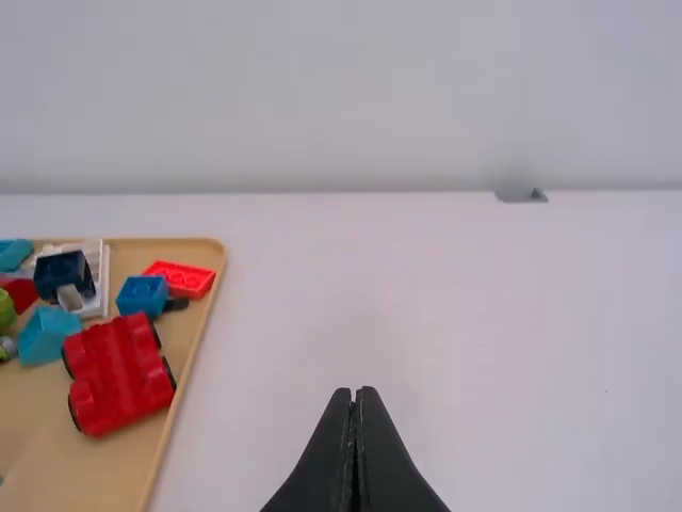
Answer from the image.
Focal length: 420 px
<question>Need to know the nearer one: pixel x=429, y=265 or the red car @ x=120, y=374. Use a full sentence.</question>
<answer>Between pixel x=429, y=265 and the red car @ x=120, y=374, the lens is nearest to the red car @ x=120, y=374.</answer>
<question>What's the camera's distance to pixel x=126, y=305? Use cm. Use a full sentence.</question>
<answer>In this image, the depth of pixel x=126, y=305 is roughly 34 cm.</answer>
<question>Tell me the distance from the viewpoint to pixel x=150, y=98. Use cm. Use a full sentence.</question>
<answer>The depth of pixel x=150, y=98 is 51 cm.</answer>
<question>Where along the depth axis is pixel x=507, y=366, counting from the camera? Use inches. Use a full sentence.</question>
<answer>In camera coordinates, pixel x=507, y=366 has a depth of 12 in.</answer>
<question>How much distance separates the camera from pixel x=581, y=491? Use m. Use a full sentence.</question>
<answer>Pixel x=581, y=491 has a depth from the camera of 0.24 m.</answer>
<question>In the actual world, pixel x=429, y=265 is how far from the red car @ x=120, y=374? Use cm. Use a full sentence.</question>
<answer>The 3D distance between pixel x=429, y=265 and the red car @ x=120, y=374 comes to 28 cm.</answer>
